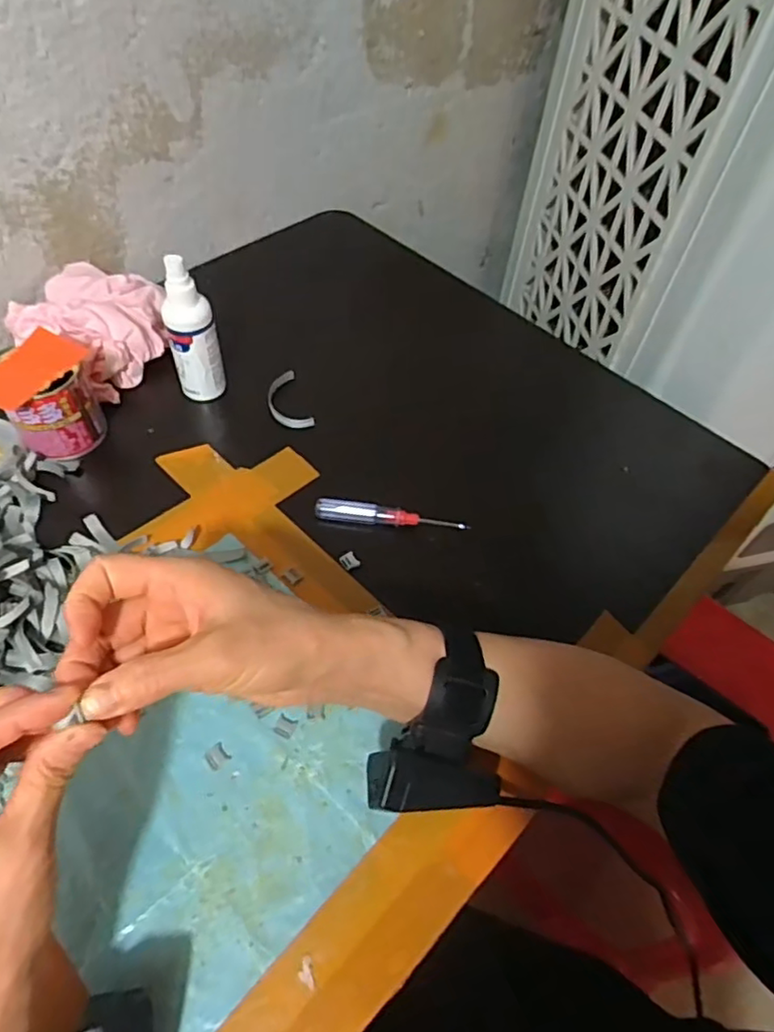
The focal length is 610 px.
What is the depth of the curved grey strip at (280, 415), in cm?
55.8
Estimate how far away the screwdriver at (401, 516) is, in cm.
48.6
